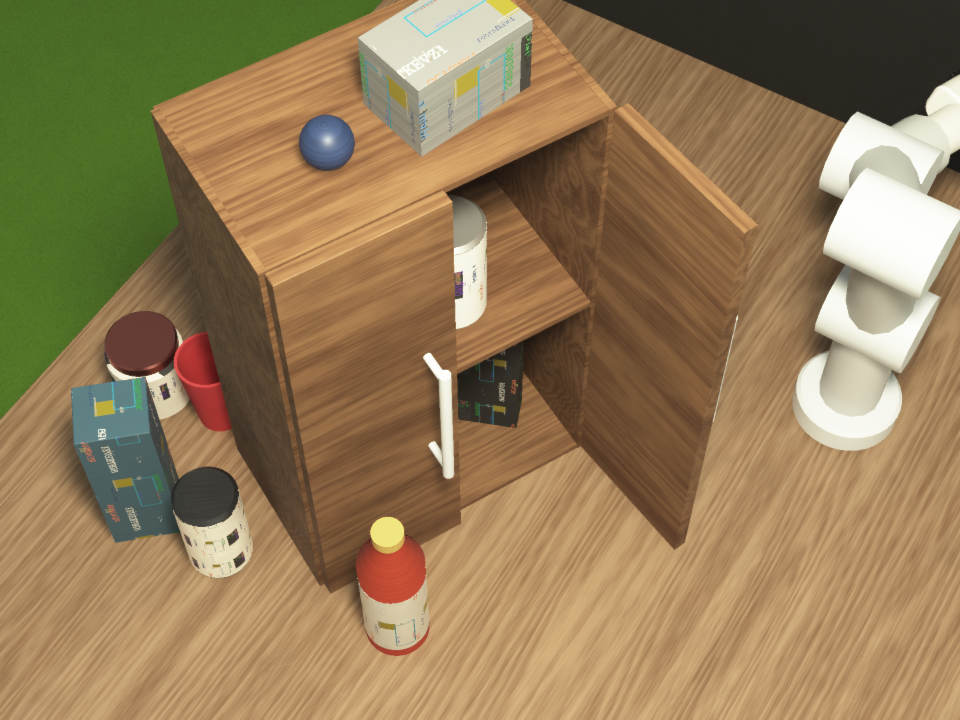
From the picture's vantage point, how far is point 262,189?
1.23 metres

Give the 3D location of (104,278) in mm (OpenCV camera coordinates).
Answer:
(-618, -134, 2651)

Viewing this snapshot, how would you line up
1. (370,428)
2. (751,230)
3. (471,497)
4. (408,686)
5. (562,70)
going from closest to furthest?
1. (751,230)
2. (562,70)
3. (370,428)
4. (408,686)
5. (471,497)

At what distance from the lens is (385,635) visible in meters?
1.56

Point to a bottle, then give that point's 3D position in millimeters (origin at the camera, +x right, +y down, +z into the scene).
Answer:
(393, 589), at (-79, 210, 1473)

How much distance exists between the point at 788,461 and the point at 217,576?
611 millimetres

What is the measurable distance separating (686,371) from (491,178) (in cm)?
30.2

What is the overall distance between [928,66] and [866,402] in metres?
0.42

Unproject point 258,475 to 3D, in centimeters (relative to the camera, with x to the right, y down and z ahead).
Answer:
(-23.0, 12.0, 167.2)

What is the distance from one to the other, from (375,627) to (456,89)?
575mm

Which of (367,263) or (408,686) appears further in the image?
(408,686)

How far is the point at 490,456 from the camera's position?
5.617 feet

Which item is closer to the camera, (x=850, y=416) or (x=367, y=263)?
(x=367, y=263)

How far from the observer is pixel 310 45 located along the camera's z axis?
4.319 ft

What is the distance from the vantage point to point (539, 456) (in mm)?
1712

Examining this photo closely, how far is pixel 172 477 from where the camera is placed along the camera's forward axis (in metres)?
1.64

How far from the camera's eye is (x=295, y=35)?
295.1 cm

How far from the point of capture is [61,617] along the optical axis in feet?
5.31
